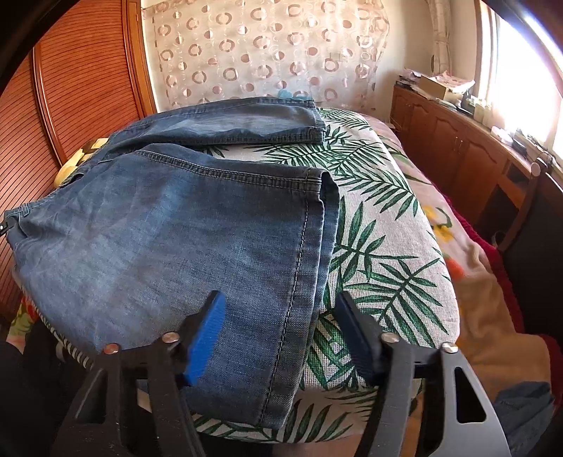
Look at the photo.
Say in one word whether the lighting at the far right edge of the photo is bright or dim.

Bright

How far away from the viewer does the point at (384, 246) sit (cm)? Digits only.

12.6

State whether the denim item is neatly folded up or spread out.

The denim item is mostly spread out over the leaf-patterned surface.

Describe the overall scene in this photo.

A blue denim garment is spread over a white surface printed with green palm leaves, with the dark jaws of a gripper in the foreground. Behind it are a light patterned curtain, reddish-brown slatted panels on the left and a long wooden cabinet with items on top on the right. Bright light comes in at the right edge.

